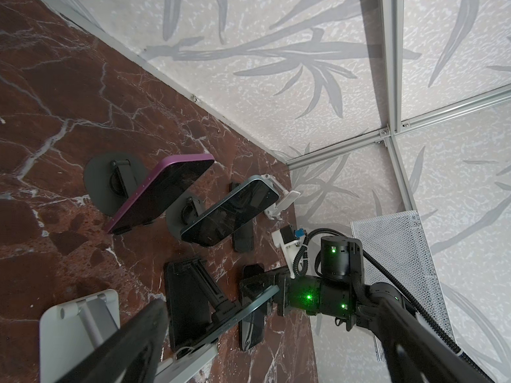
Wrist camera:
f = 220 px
Question: Quick check: if the gripper pushes 100 mm straight ahead, do the fingertips stop short of the round-based phone stand near (115, 172)?
A. No
B. Yes
Answer: B

Question: What horizontal direction, left or right, takes the dark phone near (248, 199) to the round-based phone stand near (115, 172) in this picture?
A. right
B. left
Answer: B

Question: The purple-edged phone near (176, 172) right of jaws?
A. Yes
B. No
Answer: B

